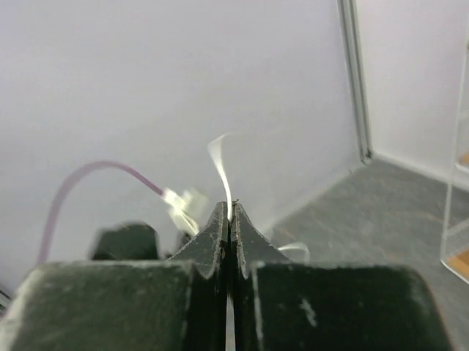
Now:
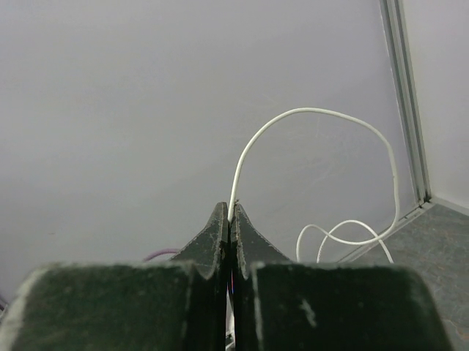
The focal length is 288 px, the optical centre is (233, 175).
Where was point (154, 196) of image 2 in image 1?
[113, 139]
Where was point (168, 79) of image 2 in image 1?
[127, 17]
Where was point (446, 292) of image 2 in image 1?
[379, 226]
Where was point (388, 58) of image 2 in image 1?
[338, 19]
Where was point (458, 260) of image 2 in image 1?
[390, 201]
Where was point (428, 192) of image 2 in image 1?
[370, 149]
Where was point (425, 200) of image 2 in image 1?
[367, 156]
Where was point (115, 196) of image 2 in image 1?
[73, 136]
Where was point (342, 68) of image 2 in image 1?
[296, 24]
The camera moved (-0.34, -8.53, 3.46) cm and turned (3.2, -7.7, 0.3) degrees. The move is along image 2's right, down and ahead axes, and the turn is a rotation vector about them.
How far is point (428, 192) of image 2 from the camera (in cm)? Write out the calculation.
In image 1: (370, 149)
Lens distortion: small
With the camera's turn undone = (370, 149) rotated by (-3.2, 7.7, -0.3) degrees = (420, 163)
Shift in y = 163 - 192 = -29 px
Pixels from centre = 163 - 175 = -12 px
Depth = (focal length * move down - pixels from centre * move ahead) / shift = (288 * (-8.53) - (-12) * 3.46) / (-29) = (-2456.64 - (-41.52)) / (-29) = -2415.12 / (-29) = 83.3 cm
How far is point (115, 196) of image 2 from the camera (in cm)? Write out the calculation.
In image 1: (73, 136)
Lens distortion: small
With the camera's turn undone = (73, 136) rotated by (-3.2, 7.7, -0.3) degrees = (121, 155)
Shift in y = 155 - 196 = -41 px
Pixels from centre = 155 - 175 = -20 px
Depth = (focal length * move down - pixels from centre * move ahead) / shift = (288 * (-8.53) - (-20) * 3.46) / (-41) = (-2456.64 - (-69.2)) / (-41) = -2387.44 / (-41) = 58.2 cm
